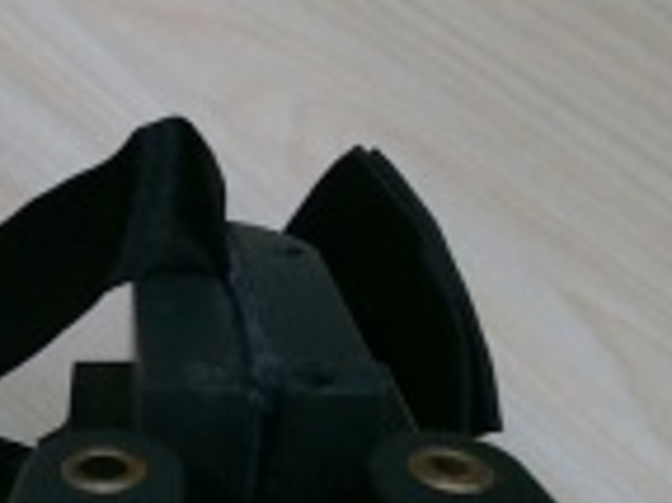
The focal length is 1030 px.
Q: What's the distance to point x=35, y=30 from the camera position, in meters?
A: 0.27 m
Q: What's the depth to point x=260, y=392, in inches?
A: 3 in
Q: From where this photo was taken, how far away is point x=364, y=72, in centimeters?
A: 29 cm
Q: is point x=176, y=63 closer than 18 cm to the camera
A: no
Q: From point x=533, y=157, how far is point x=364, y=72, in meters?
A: 0.05 m
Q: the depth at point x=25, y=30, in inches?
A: 10 in
